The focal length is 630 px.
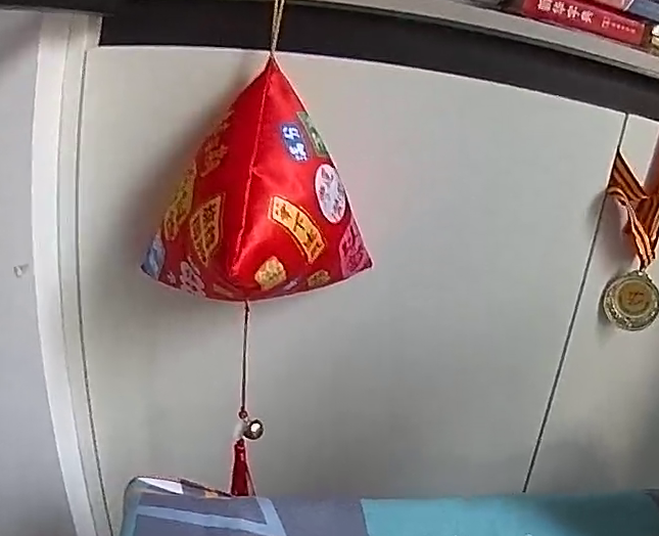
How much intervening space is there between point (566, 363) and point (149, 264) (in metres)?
0.448

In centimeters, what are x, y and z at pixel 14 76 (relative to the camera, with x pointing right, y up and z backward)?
(-27.2, 16.8, -46.6)

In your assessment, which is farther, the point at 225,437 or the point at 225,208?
the point at 225,437

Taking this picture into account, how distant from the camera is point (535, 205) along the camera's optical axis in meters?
0.587

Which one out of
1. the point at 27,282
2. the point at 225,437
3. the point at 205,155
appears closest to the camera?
the point at 205,155

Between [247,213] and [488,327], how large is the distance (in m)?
0.312

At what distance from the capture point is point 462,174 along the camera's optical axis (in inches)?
22.70

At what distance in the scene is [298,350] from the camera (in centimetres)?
62.8

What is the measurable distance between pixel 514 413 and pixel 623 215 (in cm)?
25.3

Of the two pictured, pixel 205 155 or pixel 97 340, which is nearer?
pixel 205 155

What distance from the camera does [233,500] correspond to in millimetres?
430

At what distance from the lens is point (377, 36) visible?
55.0cm

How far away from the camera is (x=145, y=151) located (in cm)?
55.6

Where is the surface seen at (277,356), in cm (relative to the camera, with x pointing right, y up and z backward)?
(-5.3, -8.7, -63.0)

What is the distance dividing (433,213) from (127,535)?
1.269 feet

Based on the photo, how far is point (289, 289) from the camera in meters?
0.525

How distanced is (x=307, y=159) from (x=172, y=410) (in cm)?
31.7

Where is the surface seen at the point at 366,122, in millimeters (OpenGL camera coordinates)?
(29, 131, -557)

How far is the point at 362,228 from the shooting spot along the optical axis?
589 millimetres

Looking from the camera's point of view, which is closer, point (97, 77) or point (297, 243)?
point (297, 243)

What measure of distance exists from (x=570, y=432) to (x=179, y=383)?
45.0cm

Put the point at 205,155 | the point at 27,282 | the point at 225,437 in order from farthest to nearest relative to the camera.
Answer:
the point at 225,437 > the point at 27,282 > the point at 205,155

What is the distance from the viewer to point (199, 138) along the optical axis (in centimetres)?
55.3
